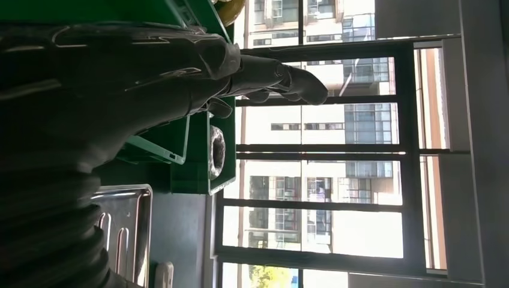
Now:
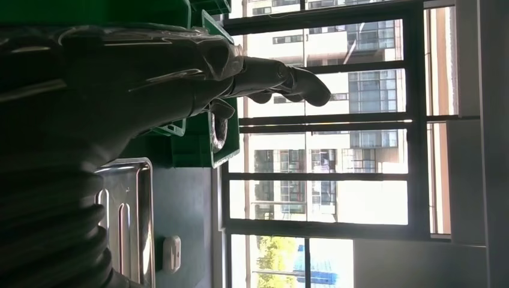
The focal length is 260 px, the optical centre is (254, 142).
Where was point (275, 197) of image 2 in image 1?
[269, 225]
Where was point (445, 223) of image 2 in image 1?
[441, 258]
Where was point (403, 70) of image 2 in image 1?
[396, 104]
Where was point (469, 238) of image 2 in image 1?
[465, 274]
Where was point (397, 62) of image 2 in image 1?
[390, 96]
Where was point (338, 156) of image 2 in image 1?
[334, 185]
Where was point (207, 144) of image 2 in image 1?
[205, 171]
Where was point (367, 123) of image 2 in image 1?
[362, 153]
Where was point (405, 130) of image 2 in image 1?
[399, 162]
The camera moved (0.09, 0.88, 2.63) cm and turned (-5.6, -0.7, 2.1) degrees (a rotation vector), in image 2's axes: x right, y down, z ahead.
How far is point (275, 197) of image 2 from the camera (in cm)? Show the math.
Same point in image 1: (269, 225)
Lens distortion: small
Without the rotation = (269, 225) rotated by (5.6, 0.7, -2.1) degrees = (274, 197)
Parallax in x = 274 - 275 = -1 px, too small to triangulate
Depth ≈ 209.4 cm
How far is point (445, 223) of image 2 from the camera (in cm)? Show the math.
Same point in image 1: (441, 258)
Lens distortion: small
Without the rotation = (441, 258) rotated by (5.6, 0.7, -2.1) degrees = (443, 223)
Parallax in x = 443 - 445 = -2 px, too small to triangulate
Depth ≈ 179.2 cm
